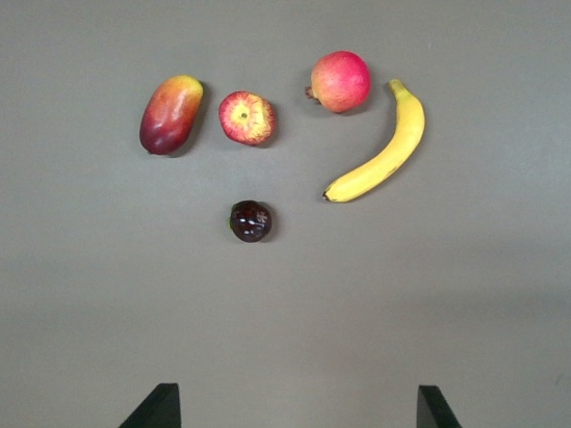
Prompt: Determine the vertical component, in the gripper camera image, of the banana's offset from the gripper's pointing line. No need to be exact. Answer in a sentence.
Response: Moving 14 cm up aligns it.

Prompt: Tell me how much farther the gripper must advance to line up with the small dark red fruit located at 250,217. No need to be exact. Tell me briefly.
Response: Close to 41 cm.

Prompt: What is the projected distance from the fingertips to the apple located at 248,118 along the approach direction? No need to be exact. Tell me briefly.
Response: Roughly 39 cm ahead of the tips.

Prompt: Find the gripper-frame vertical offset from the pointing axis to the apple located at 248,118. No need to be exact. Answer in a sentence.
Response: The apple located at 248,118 is 21 cm up.

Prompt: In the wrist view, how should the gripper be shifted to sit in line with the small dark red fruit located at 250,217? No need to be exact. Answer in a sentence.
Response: Shift 9 cm left and 8 cm up.

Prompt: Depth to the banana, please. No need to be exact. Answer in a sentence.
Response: The depth is 55 cm.

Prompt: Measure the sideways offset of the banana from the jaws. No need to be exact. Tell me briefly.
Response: Close to 8 cm right.

